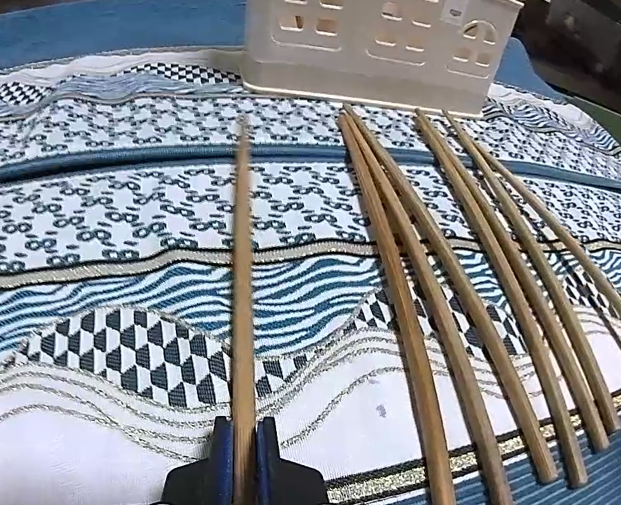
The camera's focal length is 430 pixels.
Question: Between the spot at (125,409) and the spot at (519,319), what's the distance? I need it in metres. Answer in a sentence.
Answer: The actual distance between the spot at (125,409) and the spot at (519,319) is close to 0.167 metres.

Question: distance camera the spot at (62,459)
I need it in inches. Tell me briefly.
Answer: The spot at (62,459) is at a depth of 4.1 inches.

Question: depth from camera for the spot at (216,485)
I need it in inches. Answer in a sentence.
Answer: The distance between the lens and the spot at (216,485) is 3.3 inches.

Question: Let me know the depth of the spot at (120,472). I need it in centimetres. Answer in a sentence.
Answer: From the lens, the spot at (120,472) is about 10.6 centimetres away.

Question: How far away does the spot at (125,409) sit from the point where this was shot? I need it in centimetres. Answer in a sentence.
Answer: From where the picture was taken, the spot at (125,409) is about 12.1 centimetres away.

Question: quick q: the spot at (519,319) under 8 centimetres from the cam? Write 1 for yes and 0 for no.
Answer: 0

